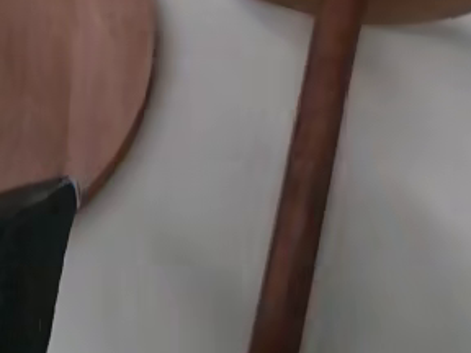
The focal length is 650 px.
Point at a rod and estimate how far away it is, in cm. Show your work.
Pixel: (298, 218)
Edges: (273, 230), (320, 239)
Size in the image = √((320 − 273)² + (239 − 230)²) = 48 px
Real size ≈ 1.1 cm
Depth = focal length × real size / size in the image = 650 × 1.1 / 48 = 14.9 cm
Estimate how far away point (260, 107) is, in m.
0.211
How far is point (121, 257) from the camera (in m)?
0.187
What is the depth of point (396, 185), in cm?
19.7
